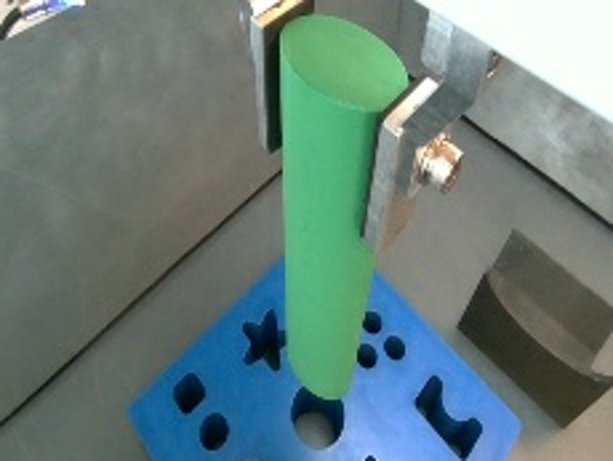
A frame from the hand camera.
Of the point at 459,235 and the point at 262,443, the point at 459,235 is lower.
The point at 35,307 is 4 cm above the table.
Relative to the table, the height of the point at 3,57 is 16 cm.
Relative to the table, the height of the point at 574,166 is 3 cm.
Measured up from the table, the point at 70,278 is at 4 cm.
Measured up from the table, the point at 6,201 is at 10 cm.
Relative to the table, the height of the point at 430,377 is 5 cm.
